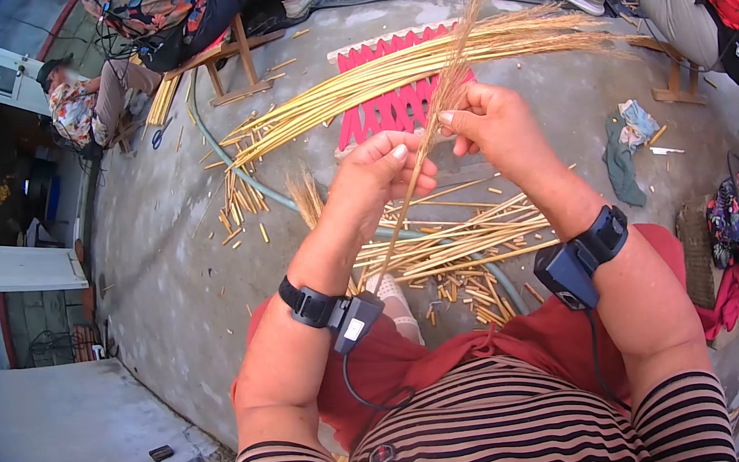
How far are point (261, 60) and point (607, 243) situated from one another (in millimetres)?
1233

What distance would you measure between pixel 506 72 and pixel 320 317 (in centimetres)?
78.3

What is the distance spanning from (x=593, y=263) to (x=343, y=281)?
0.238 meters

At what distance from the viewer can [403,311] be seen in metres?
0.677

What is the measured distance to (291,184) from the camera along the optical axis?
775 mm

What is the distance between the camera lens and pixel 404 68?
0.463m

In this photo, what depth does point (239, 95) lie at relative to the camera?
1003mm

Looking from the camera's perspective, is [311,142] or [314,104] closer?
[314,104]

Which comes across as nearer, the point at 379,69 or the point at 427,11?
the point at 379,69

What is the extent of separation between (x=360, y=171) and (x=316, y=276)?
0.349 feet

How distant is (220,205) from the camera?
98.4 cm

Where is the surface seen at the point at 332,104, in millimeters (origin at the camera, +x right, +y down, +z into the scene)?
(-73, -239, 525)

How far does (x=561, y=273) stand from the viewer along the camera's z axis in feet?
0.644

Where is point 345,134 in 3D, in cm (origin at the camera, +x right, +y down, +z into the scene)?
(-4.3, -16.8, 50.0)

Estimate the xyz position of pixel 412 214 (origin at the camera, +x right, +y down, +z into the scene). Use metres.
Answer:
(0.107, -0.040, 0.737)

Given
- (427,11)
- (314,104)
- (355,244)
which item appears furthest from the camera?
(427,11)

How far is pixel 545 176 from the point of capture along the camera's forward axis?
20.3cm

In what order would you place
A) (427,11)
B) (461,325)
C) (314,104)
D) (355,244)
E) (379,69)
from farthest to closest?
(427,11), (461,325), (314,104), (379,69), (355,244)

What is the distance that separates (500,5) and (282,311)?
104.3 cm

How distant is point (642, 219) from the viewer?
524mm

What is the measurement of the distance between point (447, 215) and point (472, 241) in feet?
0.311

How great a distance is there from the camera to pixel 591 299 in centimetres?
19.5
